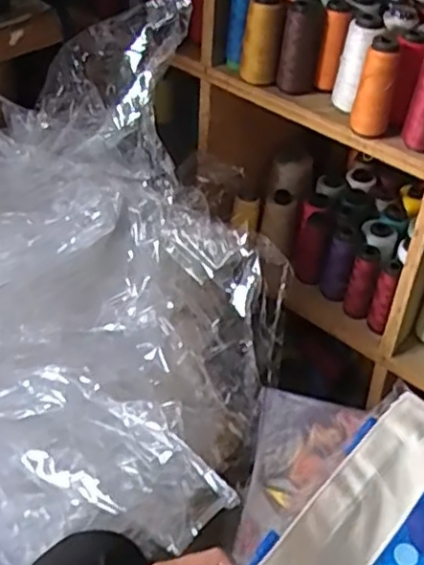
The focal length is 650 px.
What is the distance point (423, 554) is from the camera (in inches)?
20.14

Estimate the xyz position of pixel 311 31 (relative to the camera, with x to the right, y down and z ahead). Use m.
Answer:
(0.118, -0.298, 0.734)

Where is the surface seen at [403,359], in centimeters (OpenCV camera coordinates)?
(26.4, 10.5, 90.9)

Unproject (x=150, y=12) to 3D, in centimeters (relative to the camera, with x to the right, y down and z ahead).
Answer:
(-7.3, -31.2, 72.6)

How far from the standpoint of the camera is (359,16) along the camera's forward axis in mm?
698

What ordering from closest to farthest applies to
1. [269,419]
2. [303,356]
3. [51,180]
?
[269,419] < [51,180] < [303,356]

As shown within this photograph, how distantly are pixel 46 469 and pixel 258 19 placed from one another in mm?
528

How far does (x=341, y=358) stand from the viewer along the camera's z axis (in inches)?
47.51

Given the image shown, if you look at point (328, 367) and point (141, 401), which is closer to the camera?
point (141, 401)

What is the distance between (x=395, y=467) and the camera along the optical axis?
557mm

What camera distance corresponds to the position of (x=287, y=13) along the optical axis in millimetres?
730

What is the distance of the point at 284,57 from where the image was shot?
2.493 ft

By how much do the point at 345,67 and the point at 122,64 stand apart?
10.27 inches

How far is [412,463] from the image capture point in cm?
55.9

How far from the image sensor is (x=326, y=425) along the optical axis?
0.648 metres

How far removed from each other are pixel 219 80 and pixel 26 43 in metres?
0.242

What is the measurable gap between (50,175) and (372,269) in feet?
1.425

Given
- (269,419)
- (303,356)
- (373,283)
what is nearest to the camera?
(269,419)

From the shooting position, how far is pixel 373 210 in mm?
970

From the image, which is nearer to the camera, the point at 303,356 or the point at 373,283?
the point at 373,283

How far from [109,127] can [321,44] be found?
0.900ft

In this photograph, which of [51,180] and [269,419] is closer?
[269,419]

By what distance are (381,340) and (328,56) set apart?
1.261ft
